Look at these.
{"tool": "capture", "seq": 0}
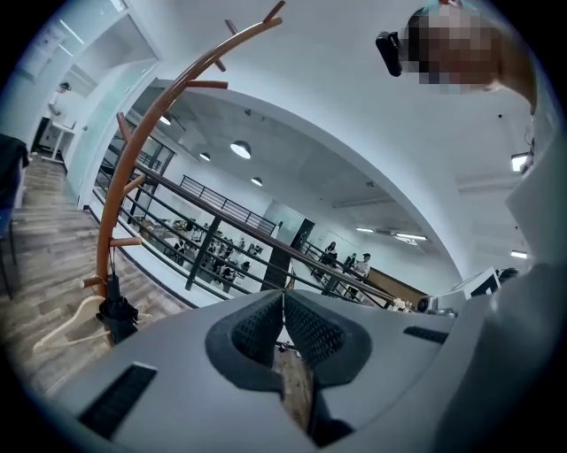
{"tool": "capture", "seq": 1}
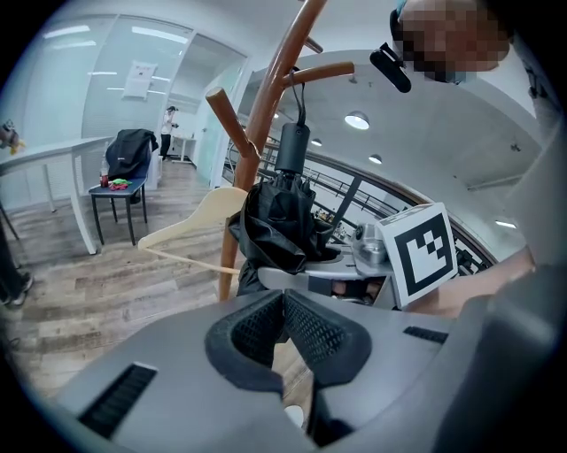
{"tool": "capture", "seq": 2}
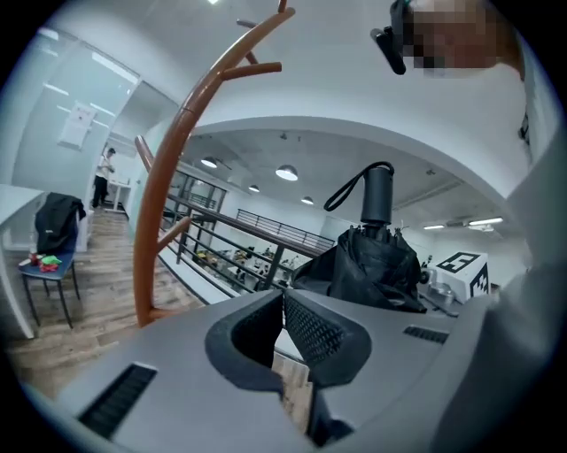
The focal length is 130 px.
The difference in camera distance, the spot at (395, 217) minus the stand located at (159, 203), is 5.07 m.
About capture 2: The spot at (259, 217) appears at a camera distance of 7.98 m.
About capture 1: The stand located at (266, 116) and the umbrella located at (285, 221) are 0.15 m apart.
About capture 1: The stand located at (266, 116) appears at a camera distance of 0.15 m.
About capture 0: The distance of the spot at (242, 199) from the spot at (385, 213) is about 6.86 m.
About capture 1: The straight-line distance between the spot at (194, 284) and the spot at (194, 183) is 2.19 m.
